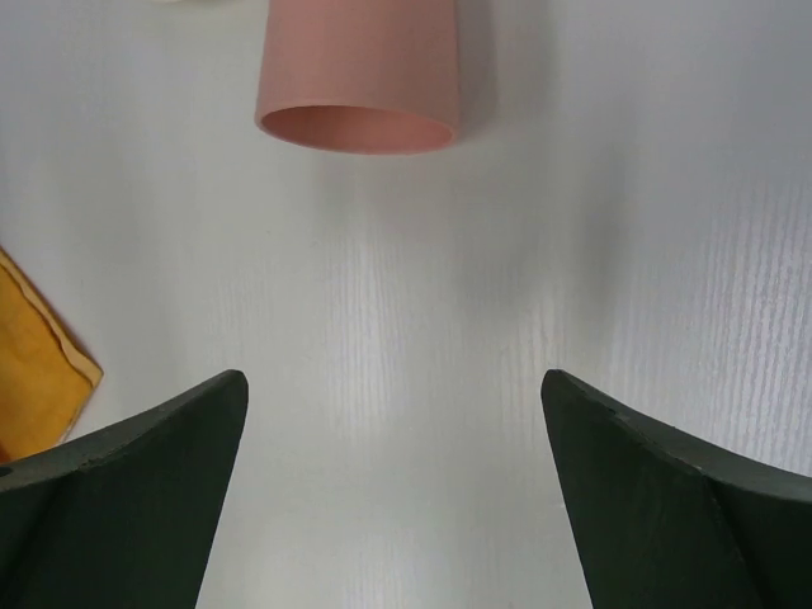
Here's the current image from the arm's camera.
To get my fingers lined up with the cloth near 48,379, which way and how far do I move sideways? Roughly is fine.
30 cm left.
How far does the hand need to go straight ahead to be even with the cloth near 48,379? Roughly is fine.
14 cm.
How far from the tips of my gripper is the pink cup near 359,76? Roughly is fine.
10 cm.
